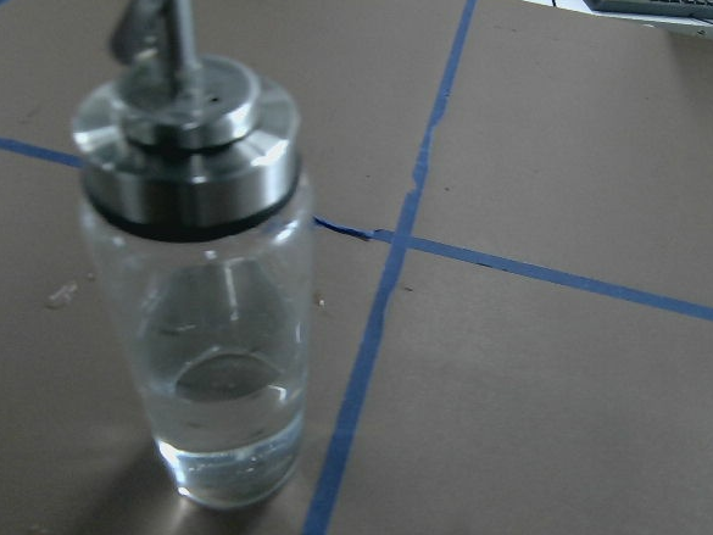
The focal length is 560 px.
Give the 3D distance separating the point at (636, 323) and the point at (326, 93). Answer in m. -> 0.282
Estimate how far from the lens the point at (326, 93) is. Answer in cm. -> 44.8
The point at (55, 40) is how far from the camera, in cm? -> 46.2
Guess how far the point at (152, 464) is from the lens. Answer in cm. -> 24.3
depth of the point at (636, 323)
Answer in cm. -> 31.9
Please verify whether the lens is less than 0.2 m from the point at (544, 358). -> no
